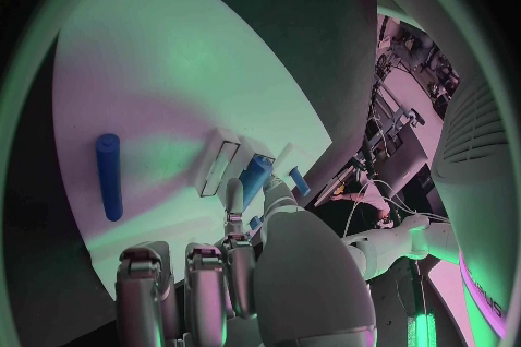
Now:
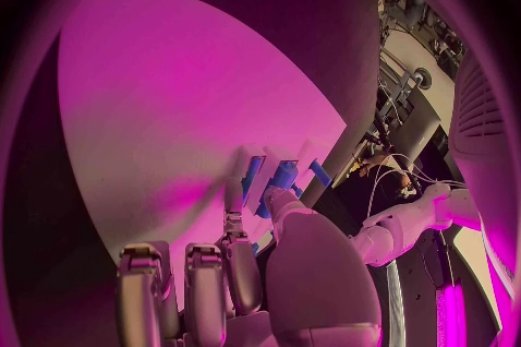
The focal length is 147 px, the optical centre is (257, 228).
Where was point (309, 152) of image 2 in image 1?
[289, 156]
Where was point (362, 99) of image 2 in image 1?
[351, 120]
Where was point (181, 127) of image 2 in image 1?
[156, 93]
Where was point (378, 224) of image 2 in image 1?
[353, 244]
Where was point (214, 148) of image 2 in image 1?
[187, 124]
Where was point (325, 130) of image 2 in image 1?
[309, 139]
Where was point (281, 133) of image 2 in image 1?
[261, 128]
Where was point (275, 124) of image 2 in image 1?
[254, 117]
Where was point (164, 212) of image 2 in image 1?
[130, 179]
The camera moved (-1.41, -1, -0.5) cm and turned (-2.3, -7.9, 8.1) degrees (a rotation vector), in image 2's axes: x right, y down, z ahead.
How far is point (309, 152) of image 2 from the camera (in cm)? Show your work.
Match in image 1: (289, 156)
Lens distortion: too large to triangulate
Estimated depth ~ 19.6 cm
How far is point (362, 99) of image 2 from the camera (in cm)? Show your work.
Match in image 1: (351, 120)
Lens distortion: too large to triangulate
Estimated depth ~ 22.8 cm
